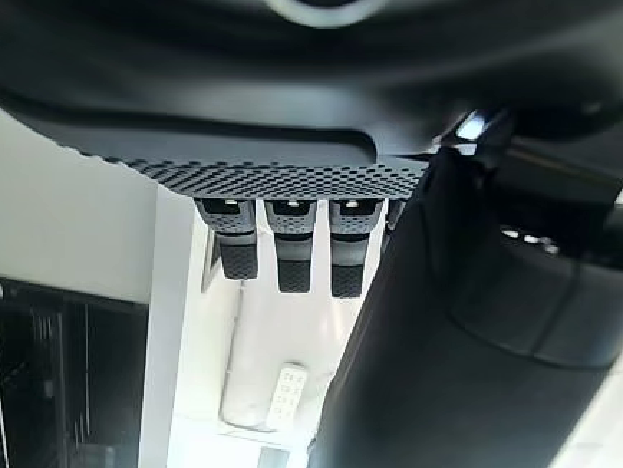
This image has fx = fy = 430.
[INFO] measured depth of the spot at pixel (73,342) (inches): 22.6
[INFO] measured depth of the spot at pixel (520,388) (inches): 2.1
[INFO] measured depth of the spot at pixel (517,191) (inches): 2.1
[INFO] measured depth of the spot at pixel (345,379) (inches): 2.8
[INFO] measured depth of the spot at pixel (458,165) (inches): 2.3
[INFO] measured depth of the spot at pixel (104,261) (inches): 20.9
